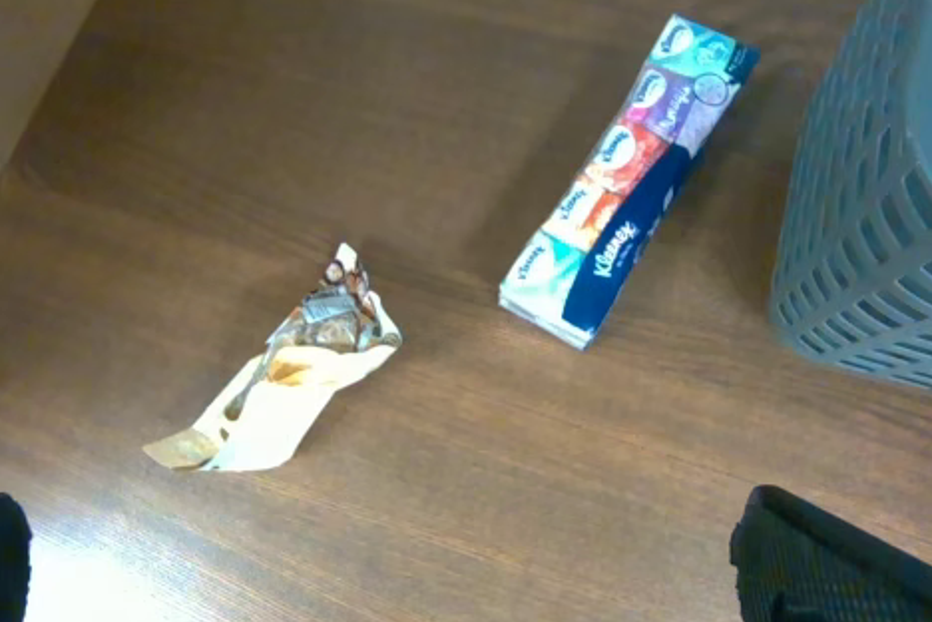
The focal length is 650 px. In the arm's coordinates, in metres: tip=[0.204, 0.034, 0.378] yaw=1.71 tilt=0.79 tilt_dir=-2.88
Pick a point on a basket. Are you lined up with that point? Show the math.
Basket: at (909, 302)
Spot straight below the gripper: (475, 523)
Error right in the image ≈ 0.206 m
Error up in the image ≈ 0.097 m
Image right, in the arm's axes = (cos(yaw), sin(yaw)) = (cos(1.71), sin(1.71)) = (-0.139, 0.990)
Image up, in the arm's axes = (-sin(yaw), cos(yaw)) = (-0.990, -0.139)
Move = error right × image right + error up × image up = 0.206 × (-0.139, 0.990) + 0.097 × (-0.990, -0.139) = (-0.125, 0.190) m
New position = tip + move = (0.204, 0.034) + (-0.125, 0.190) = (0.079, 0.224) m
Length of the move = √((-0.125)² + 0.190²) = 0.227 m
Lined up (within 0.02 m)? 0.227 ≥ 0.02, so no
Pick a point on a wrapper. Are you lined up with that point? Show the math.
Wrapper: at (337, 337)
Spot straight below the gripper: (475, 523)
Error right in the image ≈ -0.091 m
Error up in the image ≈ 0.123 m
Image right, in the arm's axes = (cos(yaw), sin(yaw)) = (cos(1.71), sin(1.71)) = (-0.139, 0.990)
Image up, in the arm's axes = (-sin(yaw), cos(yaw)) = (-0.990, -0.139)
Move = error right × image right + error up × image up = -0.091 × (-0.139, 0.990) + 0.123 × (-0.990, -0.139) = (-0.109, -0.107) m
New position = tip + move = (0.204, 0.034) + (-0.109, -0.107) = (0.095, -0.073) m
Length of the move = √((-0.109)² + (-0.107)²) = 0.153 m
Lined up (within 0.02 m)? 0.153 ≥ 0.02, so no
